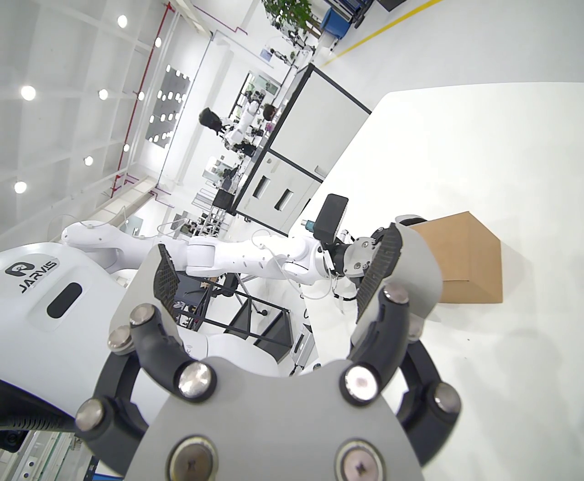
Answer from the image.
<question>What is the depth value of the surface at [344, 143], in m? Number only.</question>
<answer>0.97</answer>
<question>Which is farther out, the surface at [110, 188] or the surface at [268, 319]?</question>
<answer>surface at [110, 188]</answer>
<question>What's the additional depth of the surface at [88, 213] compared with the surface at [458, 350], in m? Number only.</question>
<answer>5.45</answer>
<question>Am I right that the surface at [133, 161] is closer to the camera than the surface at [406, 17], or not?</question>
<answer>No.</answer>
